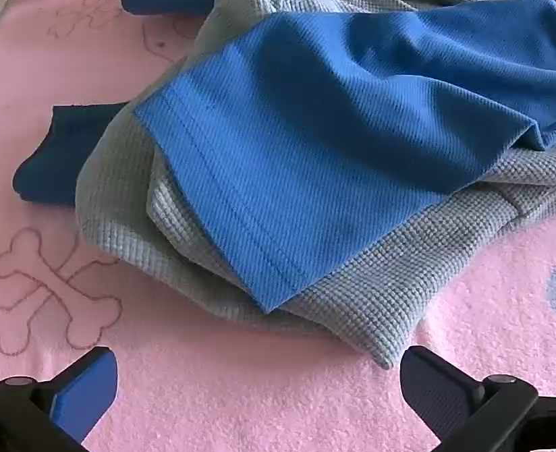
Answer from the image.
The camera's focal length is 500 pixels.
> The spot at pixel (310,84) is how far from the spot at pixel (426,334) in centimetres? Digits only.
12.7
> How far is the spot at pixel (468,227) from where the picture was taken in centimetres? Digits only.
22.8
> Checking: how far is the spot at pixel (426,334) from my camera right now in centimetres? Digits only.
22.7
> Are the camera and the spot at pixel (438,240) separated by more than 50 cm?
No.
> how far away is the spot at pixel (100,318) from the camera in this shot
Measure in centimetres. Digits only.
23.5
> Depth estimate for the spot at pixel (185,204), please. Measure in centimetres. Digits only.
20.5
> Determine the distance from the spot at pixel (100,318) to the spot at pixel (468,227). Measure in centimetres. Digits only.
18.4
> From the viewpoint of this shot, is the spot at pixel (310,84) under 10 cm away?
No.
